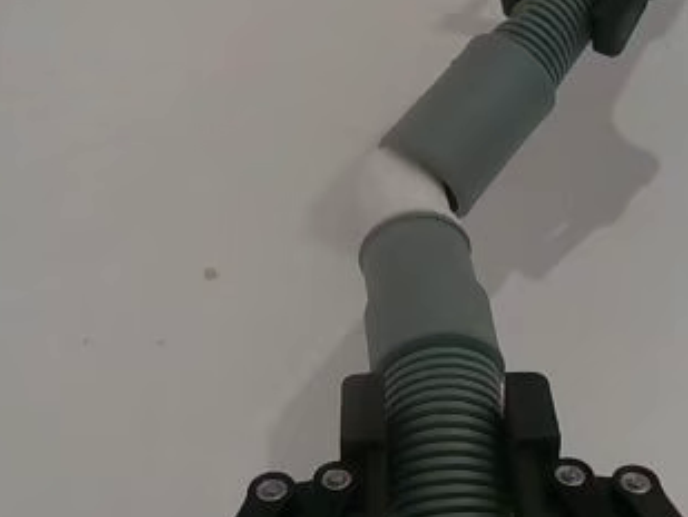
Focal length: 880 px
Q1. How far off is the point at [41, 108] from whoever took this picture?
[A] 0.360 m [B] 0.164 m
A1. [A]

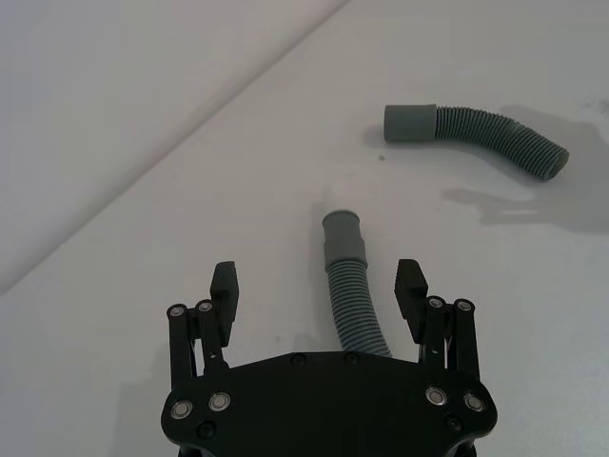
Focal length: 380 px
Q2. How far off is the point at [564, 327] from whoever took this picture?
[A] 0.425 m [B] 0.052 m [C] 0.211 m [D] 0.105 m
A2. [C]

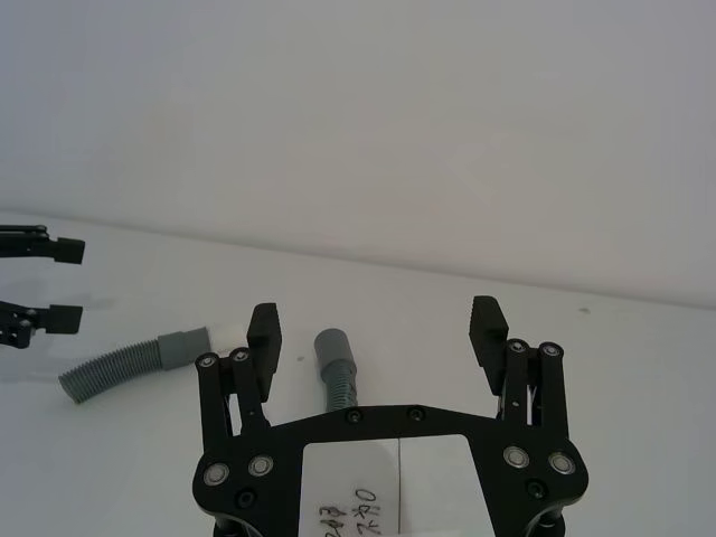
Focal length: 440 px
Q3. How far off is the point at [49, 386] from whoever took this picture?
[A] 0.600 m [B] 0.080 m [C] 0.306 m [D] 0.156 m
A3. [C]

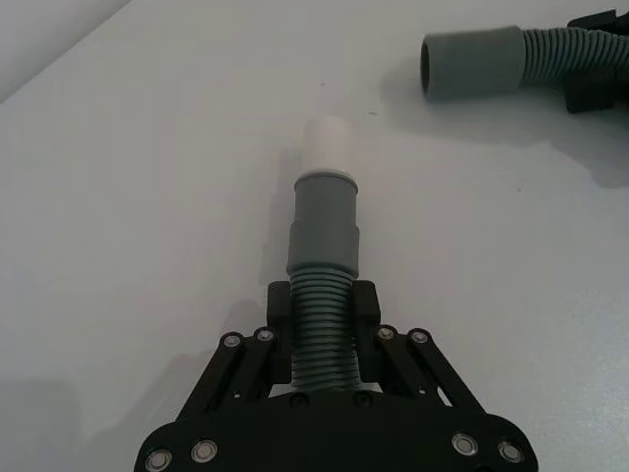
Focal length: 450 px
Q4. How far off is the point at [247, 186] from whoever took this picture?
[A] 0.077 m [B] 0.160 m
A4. [B]

